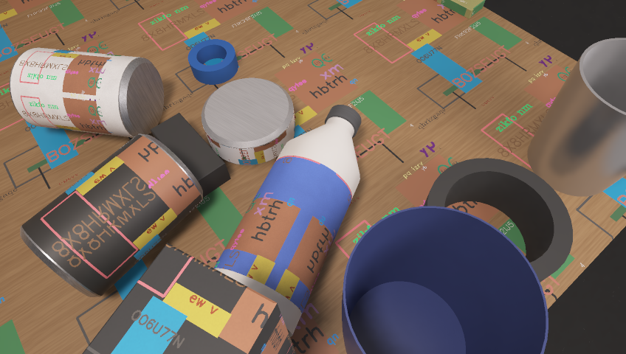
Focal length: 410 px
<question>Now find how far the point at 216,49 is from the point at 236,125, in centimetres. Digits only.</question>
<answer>13.4</answer>
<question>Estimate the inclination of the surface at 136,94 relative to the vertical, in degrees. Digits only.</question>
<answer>0</answer>
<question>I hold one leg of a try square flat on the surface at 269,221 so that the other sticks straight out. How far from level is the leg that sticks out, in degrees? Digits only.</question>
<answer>81</answer>
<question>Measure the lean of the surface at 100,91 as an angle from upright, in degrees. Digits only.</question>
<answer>54</answer>
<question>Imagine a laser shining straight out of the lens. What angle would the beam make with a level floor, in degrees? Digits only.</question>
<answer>58</answer>
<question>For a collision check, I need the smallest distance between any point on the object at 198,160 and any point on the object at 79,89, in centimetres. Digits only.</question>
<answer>0.9</answer>
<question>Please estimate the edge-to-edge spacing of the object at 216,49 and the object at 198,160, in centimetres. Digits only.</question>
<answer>6.3</answer>
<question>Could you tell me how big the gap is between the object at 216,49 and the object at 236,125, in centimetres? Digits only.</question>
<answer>3.5</answer>
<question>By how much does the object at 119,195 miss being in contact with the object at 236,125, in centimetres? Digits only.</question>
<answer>4.1</answer>
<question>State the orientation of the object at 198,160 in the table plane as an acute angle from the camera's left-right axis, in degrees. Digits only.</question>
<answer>49</answer>
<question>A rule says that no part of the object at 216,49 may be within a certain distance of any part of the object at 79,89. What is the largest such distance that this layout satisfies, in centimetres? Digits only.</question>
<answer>3.8</answer>
